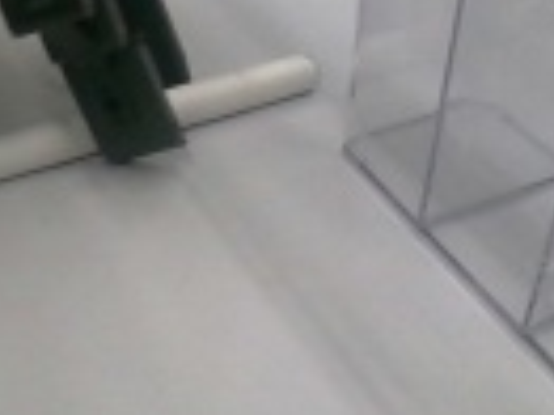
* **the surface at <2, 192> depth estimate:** 254 mm
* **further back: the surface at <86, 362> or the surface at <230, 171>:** the surface at <230, 171>
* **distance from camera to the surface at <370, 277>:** 242 mm
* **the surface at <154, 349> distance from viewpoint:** 217 mm
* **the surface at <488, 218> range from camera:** 225 mm
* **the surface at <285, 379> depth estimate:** 215 mm
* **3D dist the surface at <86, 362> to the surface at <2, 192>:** 66 mm
